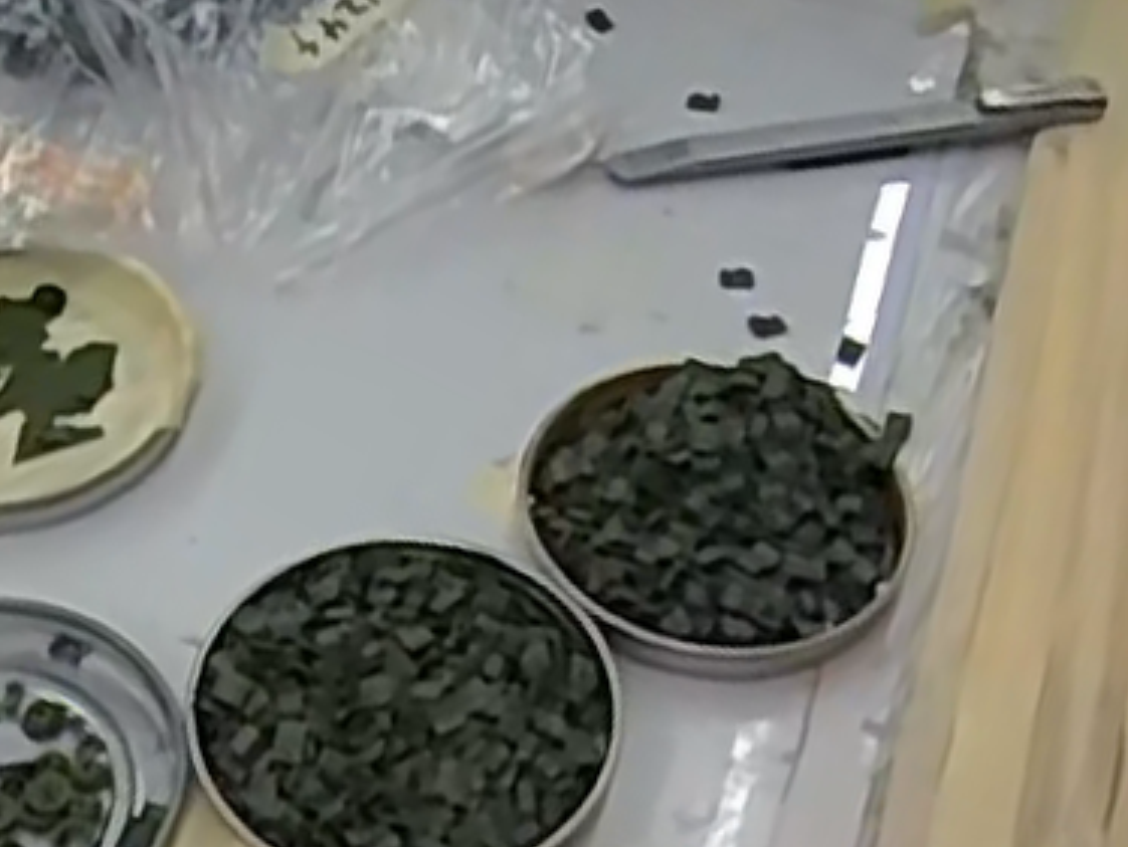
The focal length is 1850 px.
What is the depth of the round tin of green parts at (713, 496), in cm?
37.9
